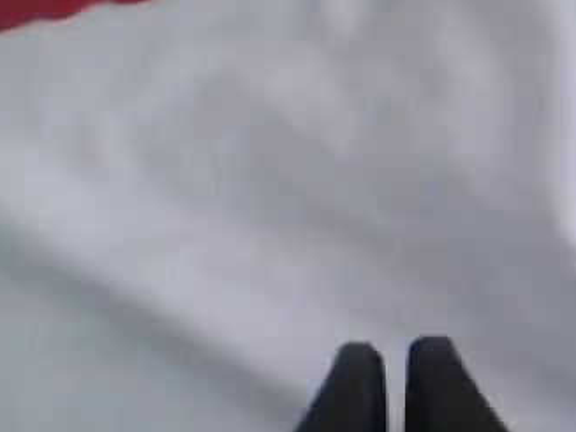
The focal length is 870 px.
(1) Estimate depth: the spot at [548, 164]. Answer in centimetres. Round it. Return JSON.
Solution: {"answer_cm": 22}
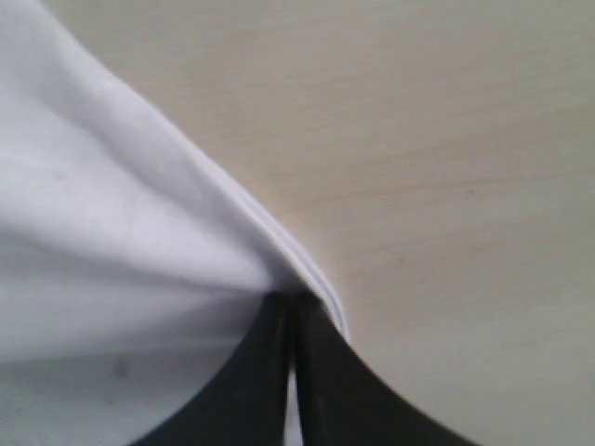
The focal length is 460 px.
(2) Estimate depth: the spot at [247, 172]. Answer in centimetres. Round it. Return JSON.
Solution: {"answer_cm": 10}
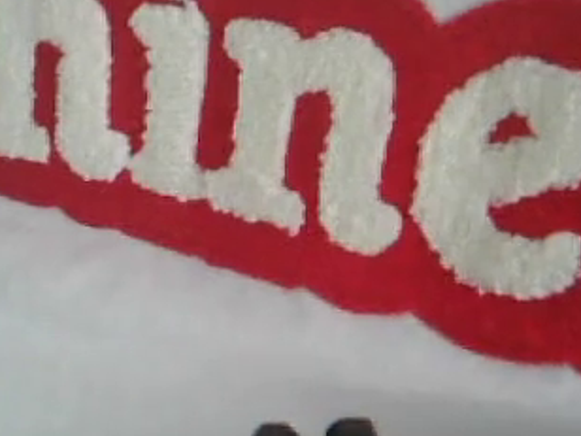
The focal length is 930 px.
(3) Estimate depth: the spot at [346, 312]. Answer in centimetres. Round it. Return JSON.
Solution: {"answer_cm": 21}
